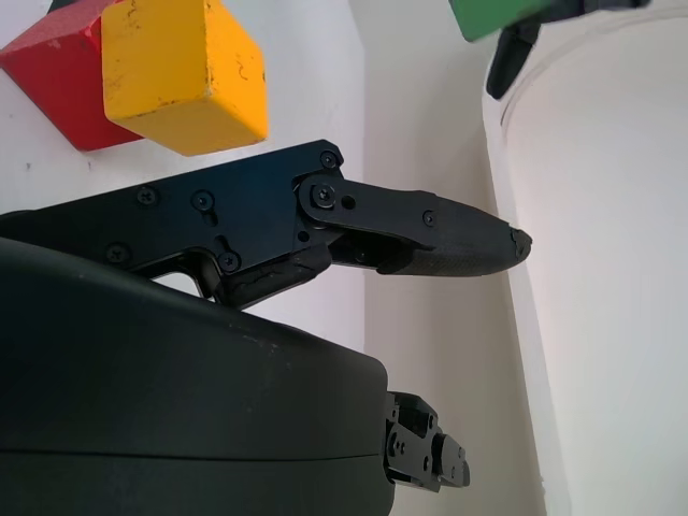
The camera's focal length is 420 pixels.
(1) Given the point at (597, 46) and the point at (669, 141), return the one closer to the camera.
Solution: the point at (669, 141)
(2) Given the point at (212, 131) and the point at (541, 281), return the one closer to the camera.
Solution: the point at (212, 131)
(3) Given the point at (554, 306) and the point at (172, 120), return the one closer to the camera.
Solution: the point at (172, 120)
